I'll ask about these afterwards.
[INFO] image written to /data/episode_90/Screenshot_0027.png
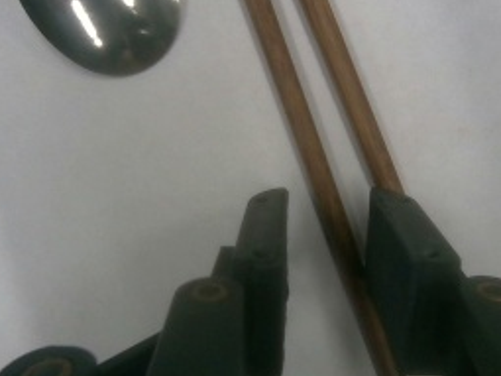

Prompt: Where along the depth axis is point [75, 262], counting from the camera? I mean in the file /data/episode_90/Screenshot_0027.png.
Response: 120 mm

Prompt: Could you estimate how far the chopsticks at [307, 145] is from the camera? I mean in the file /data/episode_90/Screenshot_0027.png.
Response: 112 mm

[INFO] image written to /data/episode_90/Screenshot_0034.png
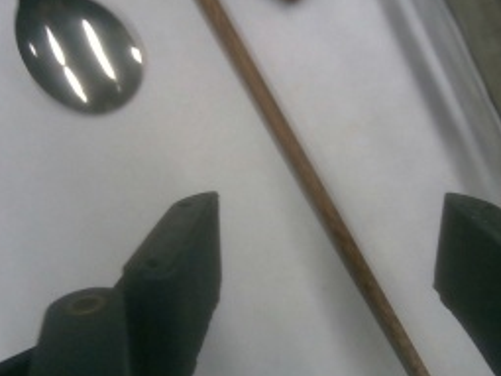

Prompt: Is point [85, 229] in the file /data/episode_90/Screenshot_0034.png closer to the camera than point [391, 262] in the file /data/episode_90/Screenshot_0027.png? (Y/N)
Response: N

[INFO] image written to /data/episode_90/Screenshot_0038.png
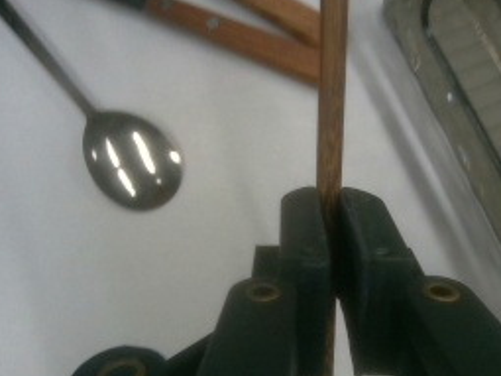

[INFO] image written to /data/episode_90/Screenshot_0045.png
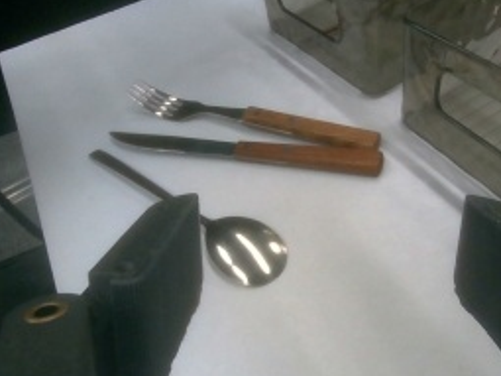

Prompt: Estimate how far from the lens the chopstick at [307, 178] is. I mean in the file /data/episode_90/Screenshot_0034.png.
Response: 152 mm

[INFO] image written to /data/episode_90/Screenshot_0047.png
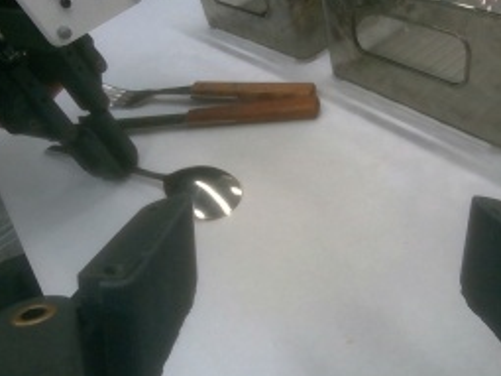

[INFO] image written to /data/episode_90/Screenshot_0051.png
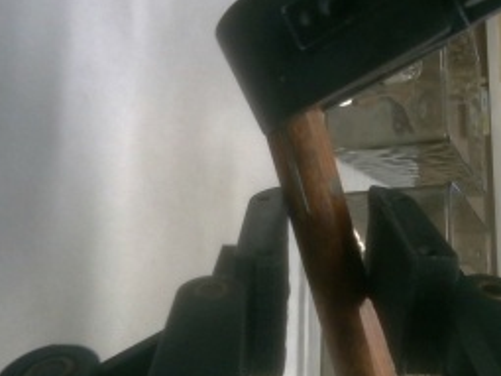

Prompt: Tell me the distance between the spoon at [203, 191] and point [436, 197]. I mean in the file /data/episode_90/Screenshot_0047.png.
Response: 136 mm

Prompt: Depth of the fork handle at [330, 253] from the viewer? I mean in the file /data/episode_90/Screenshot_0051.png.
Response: 80 mm

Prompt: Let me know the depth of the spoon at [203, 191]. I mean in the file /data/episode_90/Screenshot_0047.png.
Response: 267 mm

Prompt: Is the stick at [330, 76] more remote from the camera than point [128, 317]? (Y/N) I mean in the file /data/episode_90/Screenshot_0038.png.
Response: N

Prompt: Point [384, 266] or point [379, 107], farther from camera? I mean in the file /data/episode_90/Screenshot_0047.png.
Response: Point [379, 107]

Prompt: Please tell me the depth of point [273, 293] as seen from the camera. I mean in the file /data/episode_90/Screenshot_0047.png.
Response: 205 mm

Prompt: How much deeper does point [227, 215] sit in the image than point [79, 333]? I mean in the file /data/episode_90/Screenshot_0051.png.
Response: 59 mm

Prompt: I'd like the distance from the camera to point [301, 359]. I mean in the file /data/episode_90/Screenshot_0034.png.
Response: 146 mm

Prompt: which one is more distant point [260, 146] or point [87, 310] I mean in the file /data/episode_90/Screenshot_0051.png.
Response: Point [260, 146]

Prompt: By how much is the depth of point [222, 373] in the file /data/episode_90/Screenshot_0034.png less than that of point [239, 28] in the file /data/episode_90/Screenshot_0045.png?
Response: 263 mm

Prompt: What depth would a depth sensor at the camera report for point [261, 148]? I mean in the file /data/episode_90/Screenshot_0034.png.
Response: 157 mm

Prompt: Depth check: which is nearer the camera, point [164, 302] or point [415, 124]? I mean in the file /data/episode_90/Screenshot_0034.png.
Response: Point [164, 302]

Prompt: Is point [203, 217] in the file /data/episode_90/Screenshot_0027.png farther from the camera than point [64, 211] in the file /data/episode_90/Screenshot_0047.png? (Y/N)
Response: N

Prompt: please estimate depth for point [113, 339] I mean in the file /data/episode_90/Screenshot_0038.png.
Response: 184 mm

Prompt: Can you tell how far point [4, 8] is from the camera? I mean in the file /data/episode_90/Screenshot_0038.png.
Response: 231 mm

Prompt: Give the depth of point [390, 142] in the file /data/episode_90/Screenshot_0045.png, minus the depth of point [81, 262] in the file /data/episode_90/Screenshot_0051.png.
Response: 152 mm

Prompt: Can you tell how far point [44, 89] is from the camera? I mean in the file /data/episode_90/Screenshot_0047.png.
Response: 248 mm

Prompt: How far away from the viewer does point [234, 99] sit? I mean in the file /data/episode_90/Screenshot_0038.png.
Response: 204 mm

